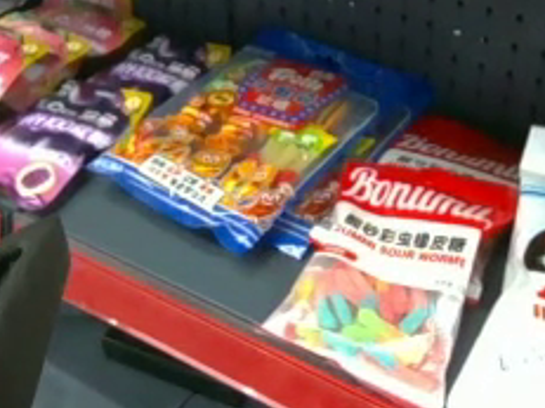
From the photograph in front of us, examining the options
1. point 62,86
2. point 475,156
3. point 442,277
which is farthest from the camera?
point 62,86

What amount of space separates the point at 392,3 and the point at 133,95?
0.233 m

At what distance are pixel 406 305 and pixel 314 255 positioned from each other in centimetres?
7.5

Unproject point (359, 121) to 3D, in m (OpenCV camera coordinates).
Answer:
(0.071, -0.064, 0.628)

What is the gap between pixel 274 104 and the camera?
64.2cm

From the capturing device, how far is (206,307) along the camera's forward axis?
1.706 feet

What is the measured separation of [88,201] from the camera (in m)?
0.611

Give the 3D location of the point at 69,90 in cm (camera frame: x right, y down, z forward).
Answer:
(-18.0, -10.0, 72.6)

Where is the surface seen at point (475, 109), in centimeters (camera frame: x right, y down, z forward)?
(17.4, -7.9, 66.9)

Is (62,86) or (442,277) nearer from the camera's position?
(442,277)

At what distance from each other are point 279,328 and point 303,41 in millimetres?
301

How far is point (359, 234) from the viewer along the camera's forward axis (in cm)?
51.8

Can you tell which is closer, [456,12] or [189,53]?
[456,12]

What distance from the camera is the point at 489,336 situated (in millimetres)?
456

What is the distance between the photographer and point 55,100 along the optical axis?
2.353ft

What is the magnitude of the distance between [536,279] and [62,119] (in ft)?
1.357

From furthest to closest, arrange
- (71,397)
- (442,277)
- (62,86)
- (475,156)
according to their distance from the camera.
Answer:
1. (71,397)
2. (62,86)
3. (475,156)
4. (442,277)

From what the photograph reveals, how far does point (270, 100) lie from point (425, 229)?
200 millimetres

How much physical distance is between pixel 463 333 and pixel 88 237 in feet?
0.913

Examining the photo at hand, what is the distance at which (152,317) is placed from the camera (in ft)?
1.770

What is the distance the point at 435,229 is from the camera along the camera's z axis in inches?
19.69

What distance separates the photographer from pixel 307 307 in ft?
1.635
